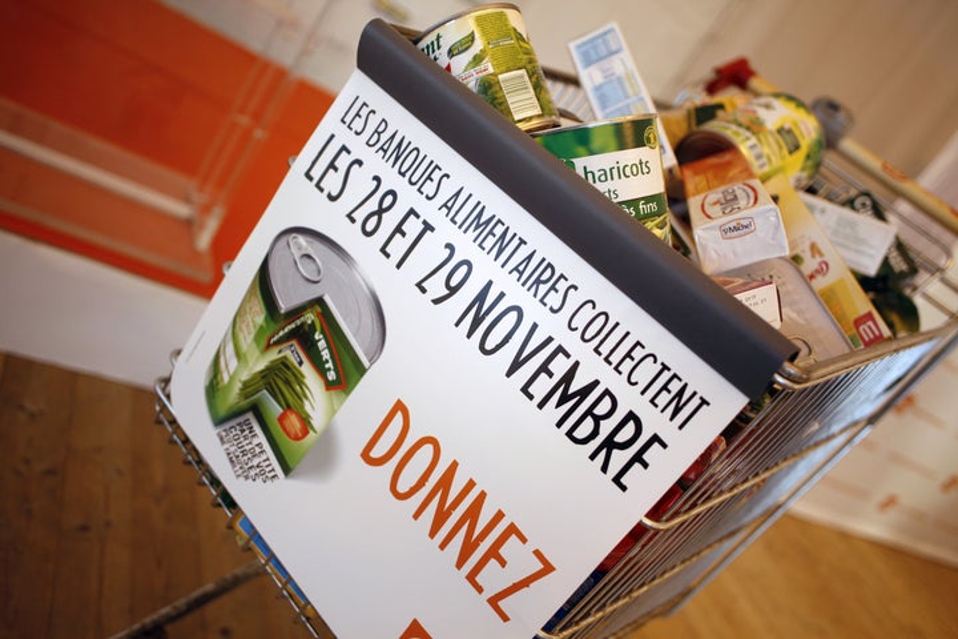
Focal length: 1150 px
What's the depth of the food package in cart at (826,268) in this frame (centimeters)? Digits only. 101.0
